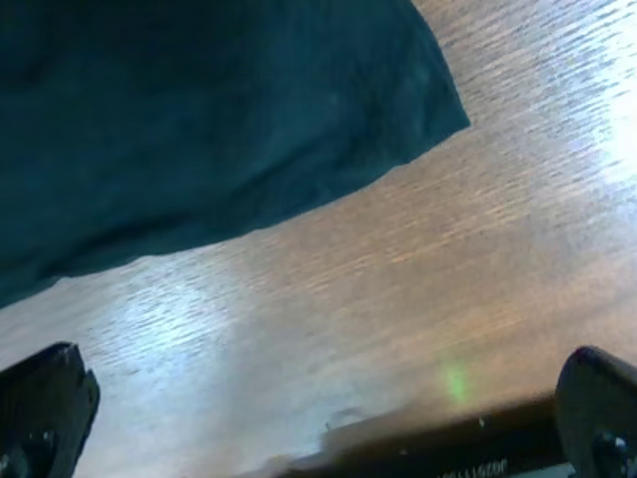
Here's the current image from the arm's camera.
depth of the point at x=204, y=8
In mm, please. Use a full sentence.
The point at x=204, y=8 lies at roughly 154 mm from the camera.
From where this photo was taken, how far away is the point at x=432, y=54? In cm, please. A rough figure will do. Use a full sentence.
The estimated depth of the point at x=432, y=54 from the camera is 16 cm.
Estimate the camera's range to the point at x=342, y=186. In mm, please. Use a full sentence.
The camera is separated from the point at x=342, y=186 by 191 mm.
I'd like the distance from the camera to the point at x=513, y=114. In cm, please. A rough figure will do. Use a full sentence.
The point at x=513, y=114 is at a depth of 17 cm.
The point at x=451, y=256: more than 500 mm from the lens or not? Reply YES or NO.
NO
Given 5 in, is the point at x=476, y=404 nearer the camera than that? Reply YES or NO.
NO
